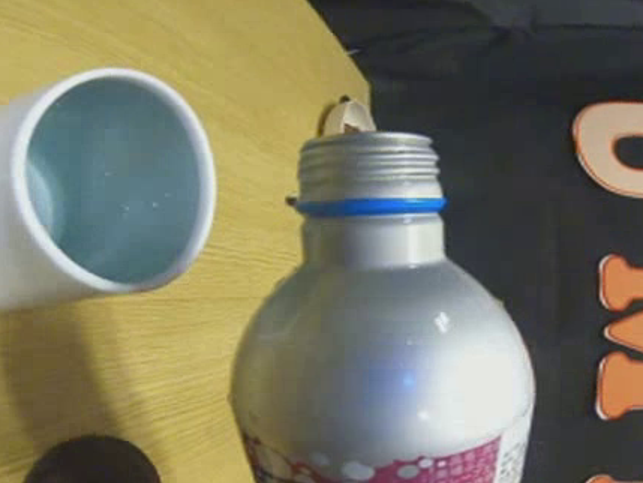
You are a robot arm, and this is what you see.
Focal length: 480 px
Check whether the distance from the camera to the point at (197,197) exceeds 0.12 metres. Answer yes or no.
yes
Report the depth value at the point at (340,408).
~0.080 metres
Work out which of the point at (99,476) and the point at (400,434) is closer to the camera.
the point at (400,434)
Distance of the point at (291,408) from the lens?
~0.084 metres
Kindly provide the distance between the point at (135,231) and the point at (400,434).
~0.126 metres
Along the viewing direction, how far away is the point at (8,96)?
~0.183 metres
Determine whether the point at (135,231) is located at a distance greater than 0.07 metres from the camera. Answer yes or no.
yes
